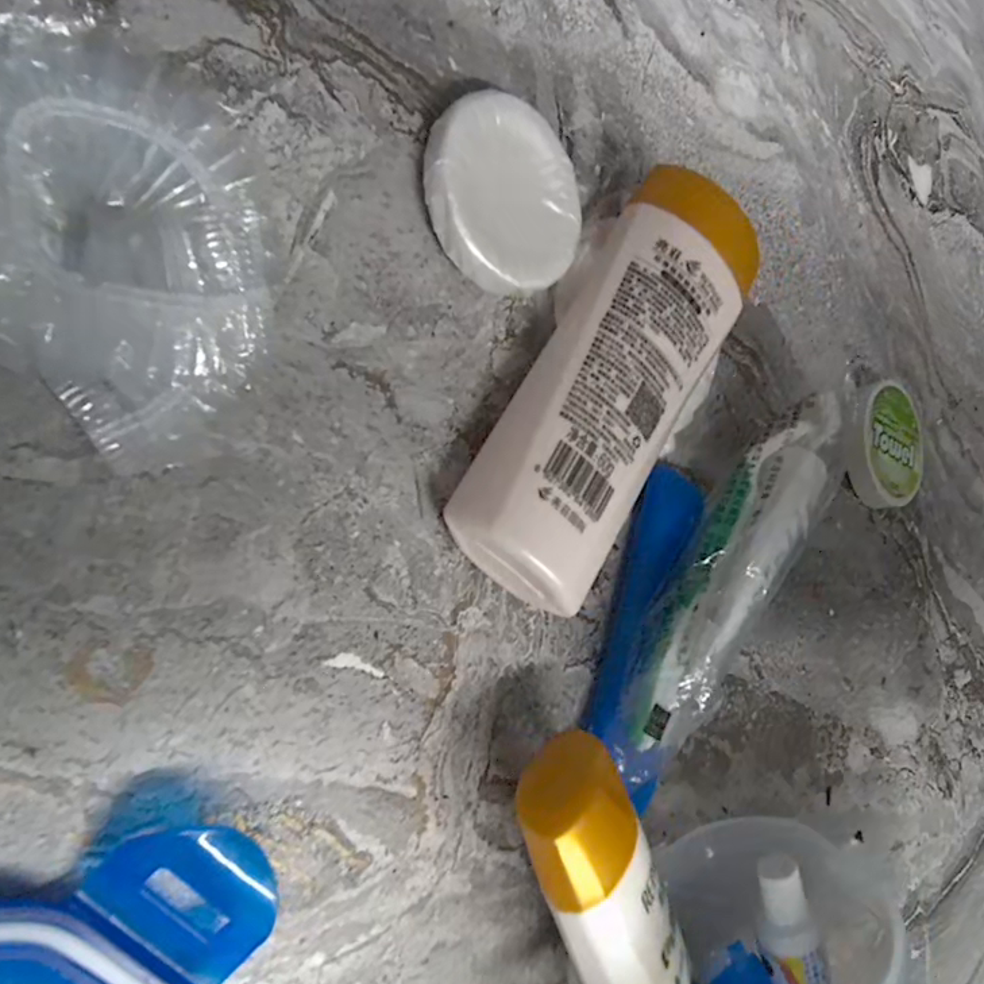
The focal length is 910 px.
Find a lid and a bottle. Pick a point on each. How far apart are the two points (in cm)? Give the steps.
Lid: pixel (496, 170), depth ≈ 22.3 cm
Bottle: pixel (541, 502), depth ≈ 22.1 cm
Difference in the image plane ≈ 7.7 cm
Depth difference = 22.3 - 22.1 = 0.2 cm
Total distance = sqrt(difference in the image plane^2 + depth difference^2) = sqrt(7.7^2 + 0.2^2) = 7.7 cm
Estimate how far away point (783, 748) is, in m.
0.309
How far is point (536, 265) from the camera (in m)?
0.231
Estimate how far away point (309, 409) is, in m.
0.196
